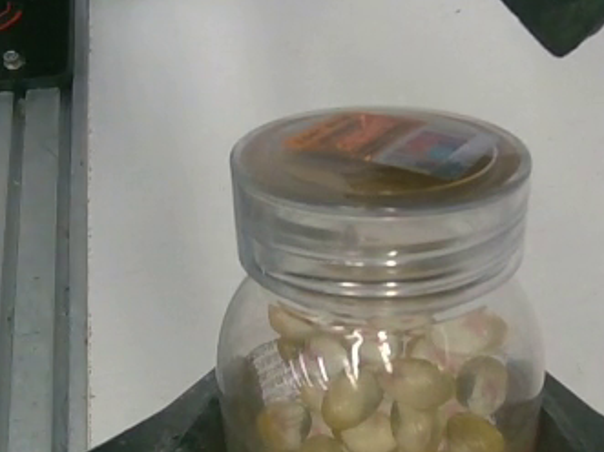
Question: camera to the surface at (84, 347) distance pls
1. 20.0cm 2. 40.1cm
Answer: 2

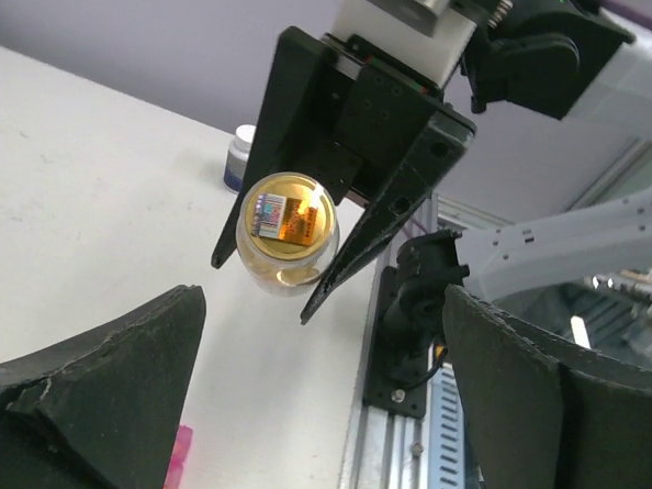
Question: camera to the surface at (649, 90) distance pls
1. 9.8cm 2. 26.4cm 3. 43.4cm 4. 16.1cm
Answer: 2

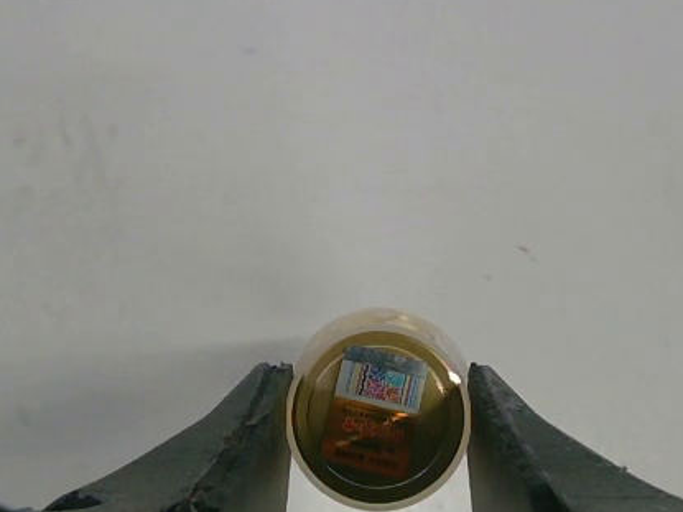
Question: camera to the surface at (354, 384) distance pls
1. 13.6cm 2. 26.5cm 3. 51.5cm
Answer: 1

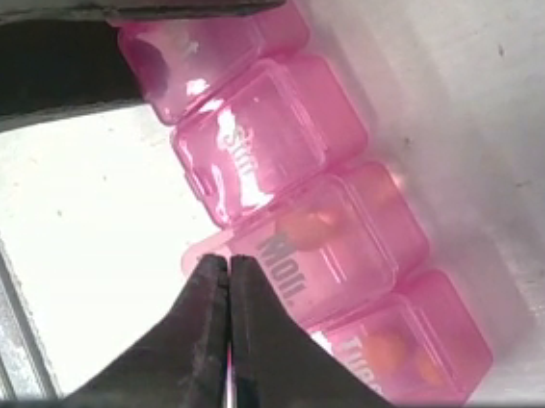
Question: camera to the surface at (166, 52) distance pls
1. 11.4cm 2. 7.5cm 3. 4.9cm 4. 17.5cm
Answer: 4

